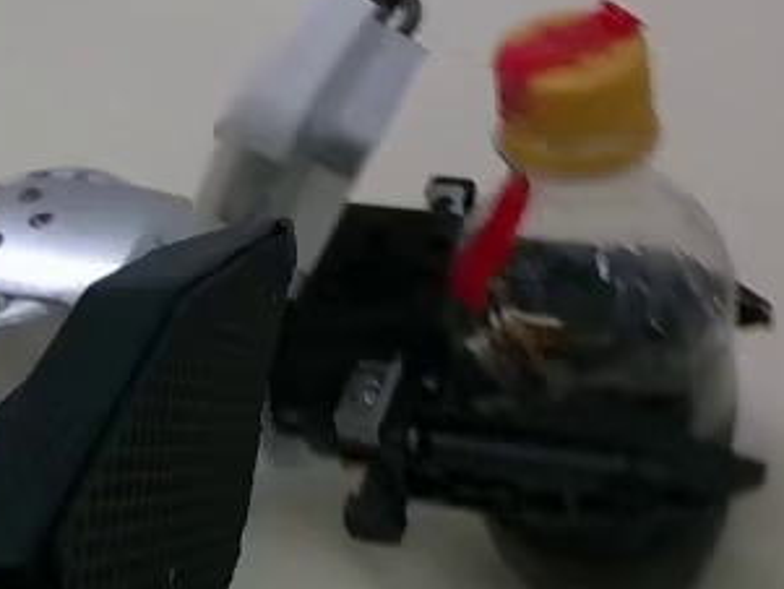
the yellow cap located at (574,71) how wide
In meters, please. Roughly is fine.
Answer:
0.03
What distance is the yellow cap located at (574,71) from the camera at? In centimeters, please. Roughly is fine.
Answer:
19
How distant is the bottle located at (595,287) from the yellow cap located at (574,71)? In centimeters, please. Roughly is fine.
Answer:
5
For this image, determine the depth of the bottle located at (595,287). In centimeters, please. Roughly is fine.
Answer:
21
